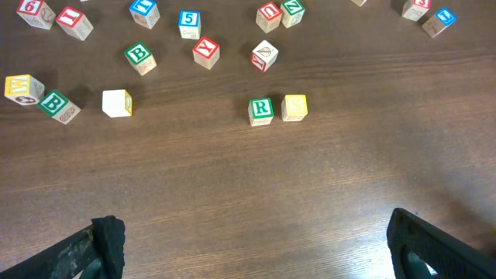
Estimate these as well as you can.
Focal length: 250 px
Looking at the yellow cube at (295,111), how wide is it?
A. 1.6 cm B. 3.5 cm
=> B
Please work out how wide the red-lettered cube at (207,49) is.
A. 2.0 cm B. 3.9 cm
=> B
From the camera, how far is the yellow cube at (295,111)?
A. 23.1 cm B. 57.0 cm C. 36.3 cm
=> C
